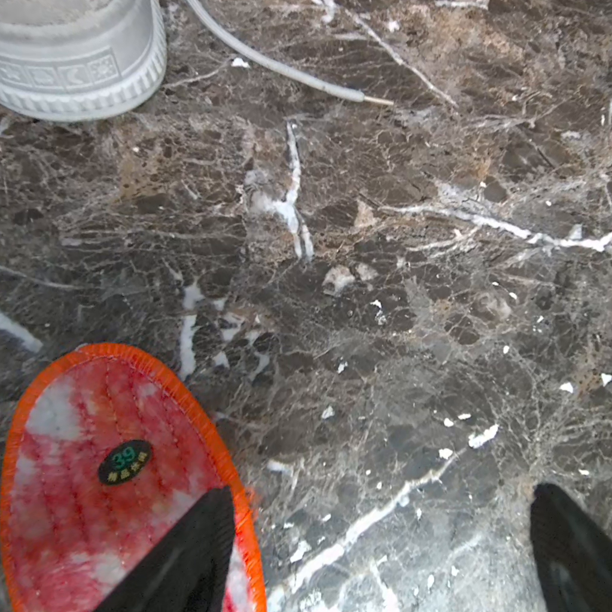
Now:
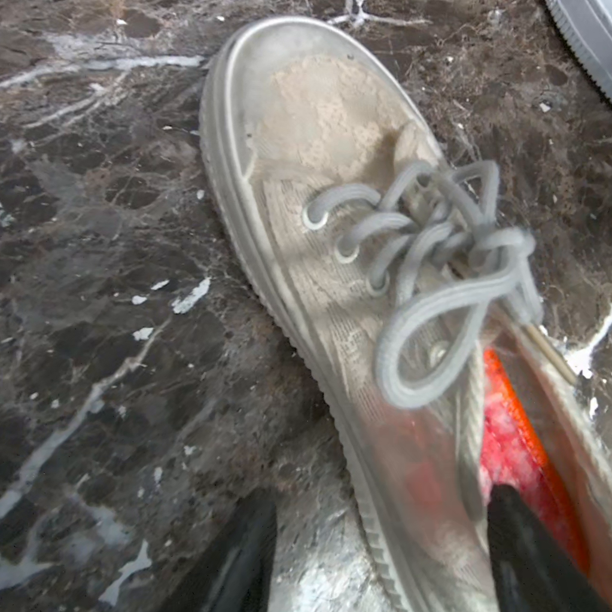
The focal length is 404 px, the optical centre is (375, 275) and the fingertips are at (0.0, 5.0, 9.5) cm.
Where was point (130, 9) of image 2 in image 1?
[491, 176]
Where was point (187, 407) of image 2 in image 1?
[460, 532]
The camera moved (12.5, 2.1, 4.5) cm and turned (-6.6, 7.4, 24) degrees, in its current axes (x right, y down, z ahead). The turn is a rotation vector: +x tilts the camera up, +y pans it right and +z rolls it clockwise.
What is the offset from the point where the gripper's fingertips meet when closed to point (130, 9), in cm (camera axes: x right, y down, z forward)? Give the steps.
In image 1: (491, 176)
Lens distortion: small
Without the rotation = (491, 176) rotated by (6.6, -7.4, -24) degrees = (381, 100)
Parallax in x = 381 - 130 = 251 px
Pixels from centre = 381 - 375 = 6 px
Depth = (focal length * move right - pixels from centre * move ahead) / parallax = (404 * 12.5 - 6 * 4.5) / 251 = (5050 - 27) / 251 = 5023 / 251 = 20.0 cm
Right of the camera: about -12.1 cm
Down from the camera: about -12.3 cm
From the fingertips = (right, down, depth) - fingertips = (-12.1, -12.3, 20.0) - (0.0, 5.0, 9.5) = (-12.1, -17.3, 10.5) cm
Between the fingers? no
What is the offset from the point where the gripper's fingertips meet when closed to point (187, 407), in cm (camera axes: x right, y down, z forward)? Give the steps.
In image 1: (460, 532)
Lens distortion: small
Without the rotation = (460, 532) rotated by (6.6, -7.4, -24) degrees = (484, 425)
Parallax in x = 484 - 187 = 297 px
Pixels from centre = 484 - 375 = 109 px
Depth = (focal length * move right - pixels from centre * move ahead) / parallax = (404 * 12.5 - 109 * 4.5) / 297 = (5050 - 490.5) / 297 = 4559.5 / 297 = 15.4 cm
Right of the camera: about -7.2 cm
Down from the camera: about 4.7 cm
From the fingertips = (right, down, depth) - fingertips = (-7.2, 4.7, 15.4) - (0.0, 5.0, 9.5) = (-7.2, -0.3, 5.9) cm
Between the fingers? no
